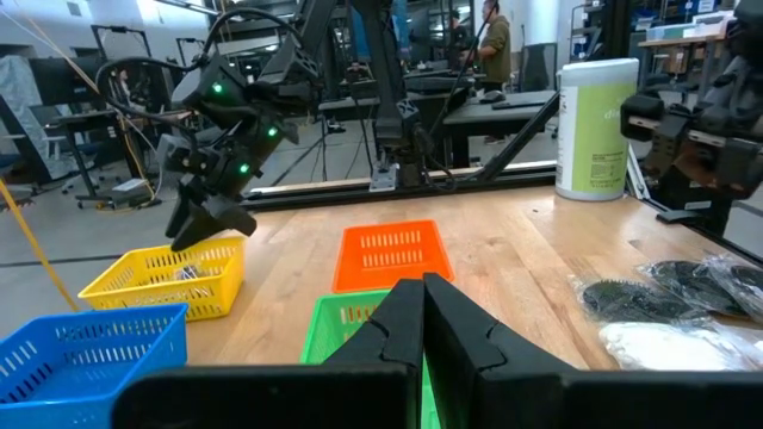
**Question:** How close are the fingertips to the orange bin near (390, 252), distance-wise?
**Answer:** The gap is 15.0 in.

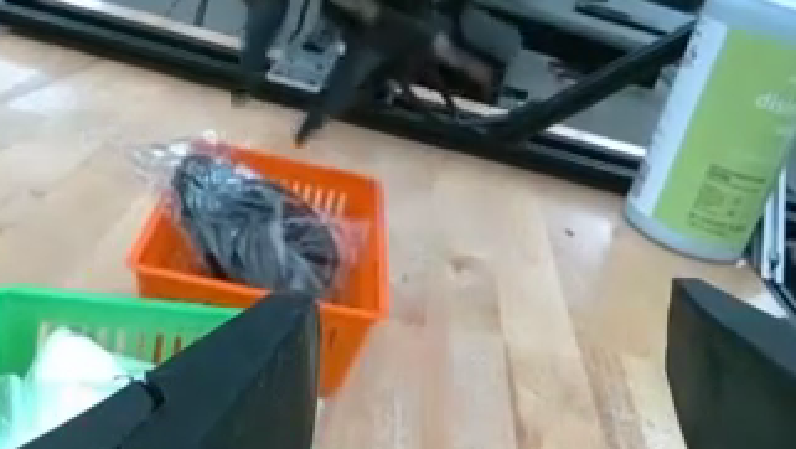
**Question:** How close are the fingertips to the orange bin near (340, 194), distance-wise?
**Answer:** The gap is 14.3 in.

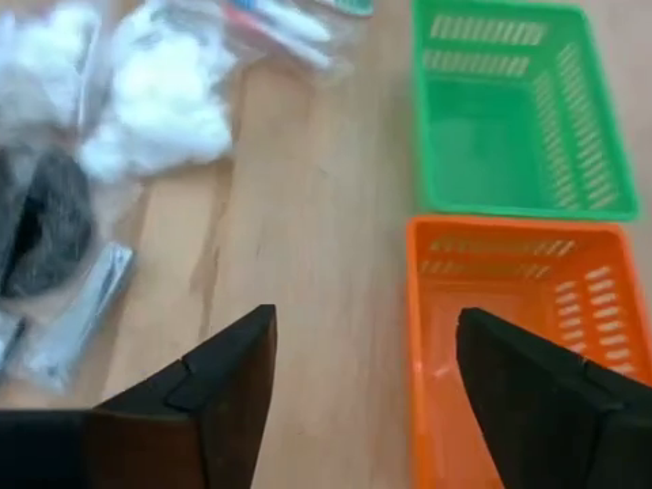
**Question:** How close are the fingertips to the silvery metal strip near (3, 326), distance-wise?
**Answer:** The gap is 8.5 in.

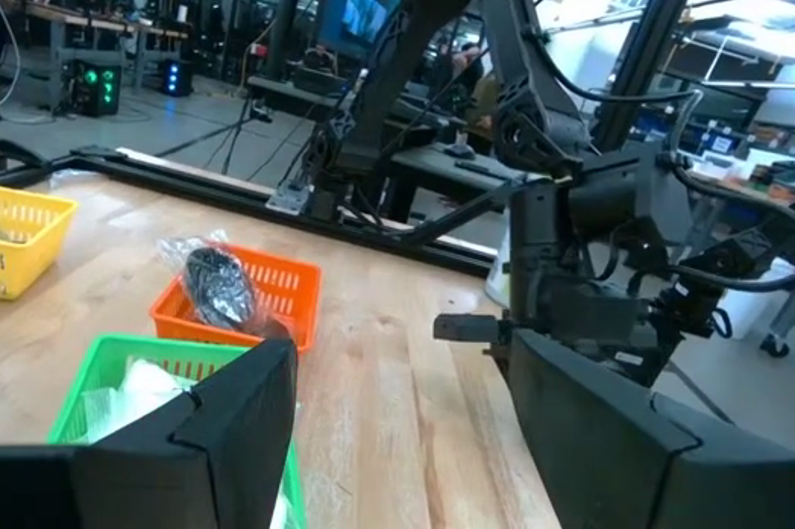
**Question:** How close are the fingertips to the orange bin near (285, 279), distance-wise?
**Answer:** The gap is 14.6 in.

